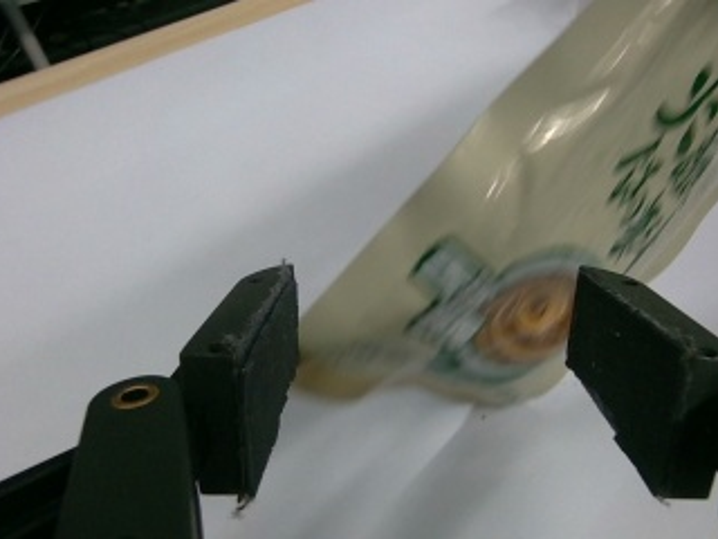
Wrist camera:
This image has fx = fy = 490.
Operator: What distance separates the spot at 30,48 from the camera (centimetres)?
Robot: 165.1 cm
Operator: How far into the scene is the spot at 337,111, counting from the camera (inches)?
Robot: 12.8 in
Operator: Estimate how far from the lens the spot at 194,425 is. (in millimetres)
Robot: 70 mm
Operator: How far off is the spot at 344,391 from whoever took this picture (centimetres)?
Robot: 12.5 cm
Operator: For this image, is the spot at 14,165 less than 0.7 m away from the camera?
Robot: yep
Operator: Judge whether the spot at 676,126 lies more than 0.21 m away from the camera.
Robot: nope
